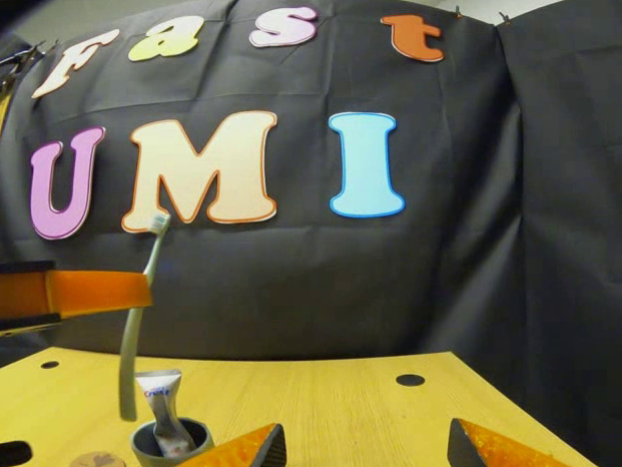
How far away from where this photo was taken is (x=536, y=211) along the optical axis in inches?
26.37

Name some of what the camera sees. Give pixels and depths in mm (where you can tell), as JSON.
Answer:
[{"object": "toothbrush", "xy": [128, 358]}, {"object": "cup", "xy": [156, 465], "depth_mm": 177}]

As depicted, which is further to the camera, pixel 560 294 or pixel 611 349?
pixel 560 294

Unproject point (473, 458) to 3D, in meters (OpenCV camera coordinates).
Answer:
(0.063, 0.101, 0.086)

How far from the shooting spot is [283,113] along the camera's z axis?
739 mm

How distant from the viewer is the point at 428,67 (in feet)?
2.48

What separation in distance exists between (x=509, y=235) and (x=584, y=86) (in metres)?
0.52

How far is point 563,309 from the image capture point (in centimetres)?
55.9

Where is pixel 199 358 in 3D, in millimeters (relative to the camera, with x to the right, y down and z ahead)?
(-278, 319, 681)

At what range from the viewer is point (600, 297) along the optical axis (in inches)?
18.17

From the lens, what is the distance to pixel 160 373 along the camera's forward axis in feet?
0.80

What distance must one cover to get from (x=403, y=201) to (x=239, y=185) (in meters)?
0.38

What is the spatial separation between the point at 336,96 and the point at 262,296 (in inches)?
22.76

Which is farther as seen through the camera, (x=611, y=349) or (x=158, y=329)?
(x=158, y=329)

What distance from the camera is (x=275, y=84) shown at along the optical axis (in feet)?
2.45

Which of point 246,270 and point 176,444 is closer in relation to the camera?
point 176,444

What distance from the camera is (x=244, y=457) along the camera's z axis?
3.86 inches

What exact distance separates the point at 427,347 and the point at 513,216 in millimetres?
453
